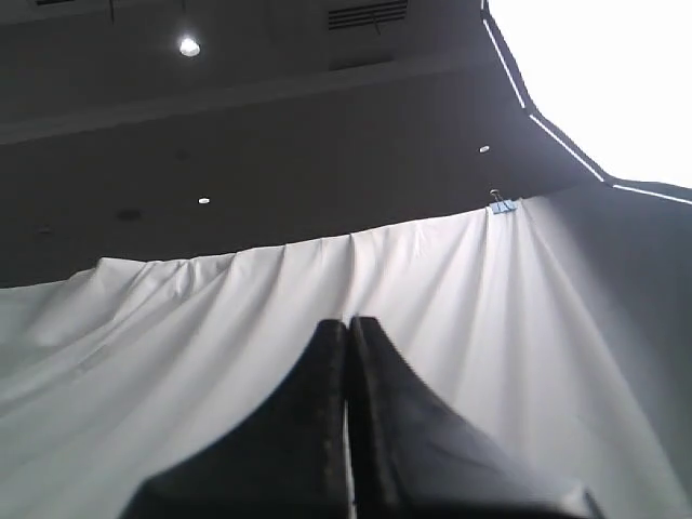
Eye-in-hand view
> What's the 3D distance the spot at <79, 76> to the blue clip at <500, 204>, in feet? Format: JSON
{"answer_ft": 4.6}
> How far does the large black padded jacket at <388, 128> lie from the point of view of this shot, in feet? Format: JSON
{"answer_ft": null}
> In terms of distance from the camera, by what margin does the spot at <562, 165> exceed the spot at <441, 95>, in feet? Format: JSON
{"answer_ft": 1.6}
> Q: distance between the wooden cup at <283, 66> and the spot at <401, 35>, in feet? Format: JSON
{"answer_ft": null}
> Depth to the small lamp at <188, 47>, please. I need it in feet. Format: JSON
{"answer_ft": 5.7}
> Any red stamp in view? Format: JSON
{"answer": false}
